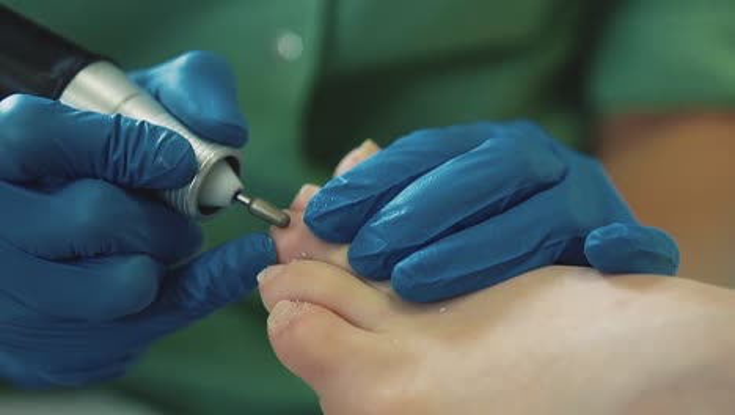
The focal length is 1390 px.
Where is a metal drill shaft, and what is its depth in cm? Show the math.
Pixel: (264, 211)
Edge pixels: (236, 195), (288, 224)
Apparent size = sqrt((288 - 236)^2 + (224 - 195)^2) = 60 px
Physical size: about 2.1 cm
Distance = focal length * physical size / apparent size = 1390 * 2.1 / 60 = 48.6 cm
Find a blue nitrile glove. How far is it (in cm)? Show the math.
Pixel: (481, 213)
Edge pixels: (308, 206), (672, 241)
Apparent size = sqrt((672 - 308)^2 + (241 - 206)^2) = 366 px
Physical size: about 12.7 cm
Distance = focal length * physical size / apparent size = 1390 * 12.7 / 366 = 48.2 cm
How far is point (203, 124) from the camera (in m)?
0.485
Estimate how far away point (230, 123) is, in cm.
49.0
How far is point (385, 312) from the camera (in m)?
0.480
